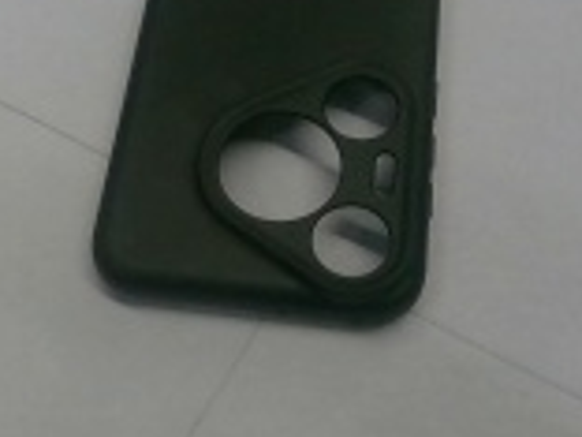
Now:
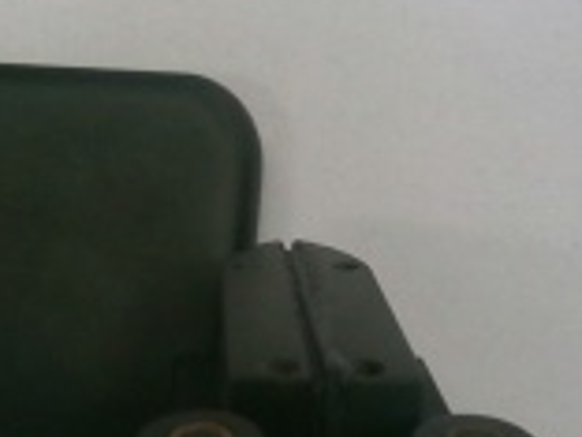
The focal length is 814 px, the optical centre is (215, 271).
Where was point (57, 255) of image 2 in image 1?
out of view
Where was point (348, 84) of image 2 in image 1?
out of view
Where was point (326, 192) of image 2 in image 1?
out of view
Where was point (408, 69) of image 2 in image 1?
out of view
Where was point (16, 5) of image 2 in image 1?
out of view
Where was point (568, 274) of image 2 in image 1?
out of view
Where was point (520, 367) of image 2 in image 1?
out of view
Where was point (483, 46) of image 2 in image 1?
out of view
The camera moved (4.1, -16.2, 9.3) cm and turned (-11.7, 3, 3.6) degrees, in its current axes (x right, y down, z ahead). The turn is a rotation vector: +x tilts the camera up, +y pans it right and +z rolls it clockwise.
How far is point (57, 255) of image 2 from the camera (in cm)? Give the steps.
Match in image 1: out of view, so can't triangulate
Depth ≈ 11.1 cm
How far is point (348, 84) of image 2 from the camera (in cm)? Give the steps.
Match in image 1: out of view, so can't triangulate
Depth ≈ 12.3 cm
